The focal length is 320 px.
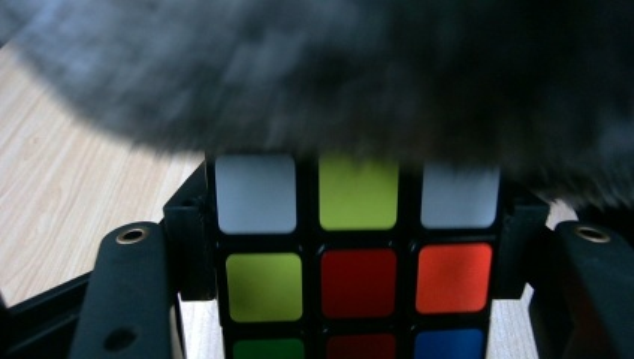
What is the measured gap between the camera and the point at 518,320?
5.68 inches

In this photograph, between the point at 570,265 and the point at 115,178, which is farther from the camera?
the point at 115,178

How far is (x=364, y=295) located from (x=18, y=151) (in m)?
0.373

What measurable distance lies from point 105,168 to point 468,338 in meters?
0.283

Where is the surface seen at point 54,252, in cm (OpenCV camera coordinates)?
(-18.5, 5.2, 22.7)

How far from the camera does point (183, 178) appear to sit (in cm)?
23.7

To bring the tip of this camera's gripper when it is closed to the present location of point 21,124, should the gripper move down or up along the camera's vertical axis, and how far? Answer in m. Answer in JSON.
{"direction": "up", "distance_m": 0.062}

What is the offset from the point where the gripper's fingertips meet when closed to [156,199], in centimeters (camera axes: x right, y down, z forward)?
(-12.5, 0.8, 11.9)

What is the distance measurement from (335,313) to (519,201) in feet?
0.166

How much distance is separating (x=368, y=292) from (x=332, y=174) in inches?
1.13

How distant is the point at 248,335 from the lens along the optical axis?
0.077 meters

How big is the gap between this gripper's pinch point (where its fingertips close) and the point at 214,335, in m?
0.116

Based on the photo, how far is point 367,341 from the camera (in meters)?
0.077

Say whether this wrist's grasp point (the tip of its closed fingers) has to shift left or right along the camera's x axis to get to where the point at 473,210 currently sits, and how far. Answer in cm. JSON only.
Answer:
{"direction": "right", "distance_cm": 2.4}

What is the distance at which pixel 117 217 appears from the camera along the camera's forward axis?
231 millimetres

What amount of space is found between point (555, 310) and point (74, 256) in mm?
267

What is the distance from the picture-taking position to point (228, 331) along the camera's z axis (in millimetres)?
77

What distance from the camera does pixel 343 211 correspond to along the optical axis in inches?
2.83

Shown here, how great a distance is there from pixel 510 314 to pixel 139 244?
15.6cm

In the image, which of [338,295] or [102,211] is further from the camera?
[102,211]

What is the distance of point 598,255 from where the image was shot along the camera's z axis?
2.50 inches

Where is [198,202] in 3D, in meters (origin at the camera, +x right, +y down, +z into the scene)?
(-0.028, 0.006, 0.076)

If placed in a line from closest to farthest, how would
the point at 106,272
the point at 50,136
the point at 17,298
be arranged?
1. the point at 106,272
2. the point at 17,298
3. the point at 50,136

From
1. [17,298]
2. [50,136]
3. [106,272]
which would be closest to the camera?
[106,272]

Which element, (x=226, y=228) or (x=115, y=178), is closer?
(x=226, y=228)

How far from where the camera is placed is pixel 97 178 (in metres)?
0.258

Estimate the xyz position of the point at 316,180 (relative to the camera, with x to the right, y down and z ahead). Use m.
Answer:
(0.000, 0.000, 0.071)
